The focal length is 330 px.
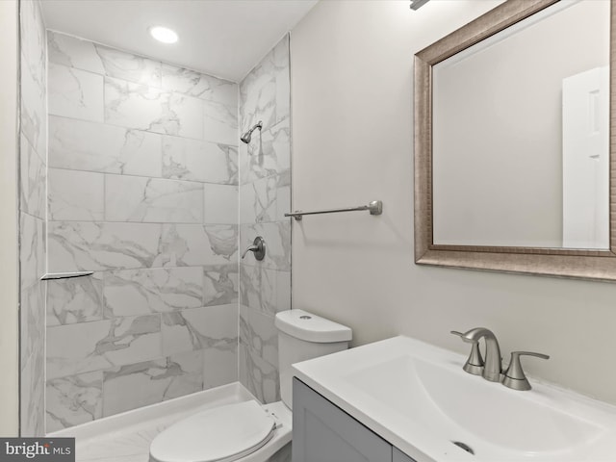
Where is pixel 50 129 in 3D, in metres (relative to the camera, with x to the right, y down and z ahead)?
(-1.42, -0.56, 1.81)

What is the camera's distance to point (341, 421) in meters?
0.74

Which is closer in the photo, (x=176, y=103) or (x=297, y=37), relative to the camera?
(x=297, y=37)

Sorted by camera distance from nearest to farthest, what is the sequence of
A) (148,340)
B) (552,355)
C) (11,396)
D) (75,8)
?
(552,355) < (11,396) < (75,8) < (148,340)

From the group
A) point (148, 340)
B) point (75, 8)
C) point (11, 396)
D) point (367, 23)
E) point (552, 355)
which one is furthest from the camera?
point (148, 340)

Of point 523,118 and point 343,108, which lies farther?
point 343,108

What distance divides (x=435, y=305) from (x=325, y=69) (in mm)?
1146

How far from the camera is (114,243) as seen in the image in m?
1.98

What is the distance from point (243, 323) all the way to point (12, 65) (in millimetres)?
1815

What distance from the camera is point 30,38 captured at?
4.40 ft

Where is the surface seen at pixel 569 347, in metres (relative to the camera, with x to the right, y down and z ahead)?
(0.60, 0.27, 0.76)

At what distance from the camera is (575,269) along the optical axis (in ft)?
2.43

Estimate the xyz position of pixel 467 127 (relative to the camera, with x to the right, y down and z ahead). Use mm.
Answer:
(473, -307, 975)

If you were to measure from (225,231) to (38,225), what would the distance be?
105 centimetres

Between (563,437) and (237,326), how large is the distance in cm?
202

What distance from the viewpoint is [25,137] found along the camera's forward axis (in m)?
1.23

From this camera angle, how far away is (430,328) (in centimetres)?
106

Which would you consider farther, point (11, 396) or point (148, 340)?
point (148, 340)

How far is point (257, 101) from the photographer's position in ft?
7.09

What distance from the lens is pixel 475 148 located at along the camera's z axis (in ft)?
3.14

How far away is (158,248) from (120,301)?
377 millimetres

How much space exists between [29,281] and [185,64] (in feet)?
5.21

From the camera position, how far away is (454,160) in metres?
1.01
